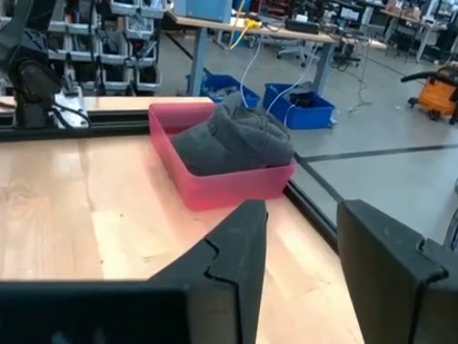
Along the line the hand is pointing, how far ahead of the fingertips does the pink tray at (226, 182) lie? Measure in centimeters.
~37.7 cm

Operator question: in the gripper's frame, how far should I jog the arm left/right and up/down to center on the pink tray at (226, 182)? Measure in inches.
left 2.7 in and down 7.1 in

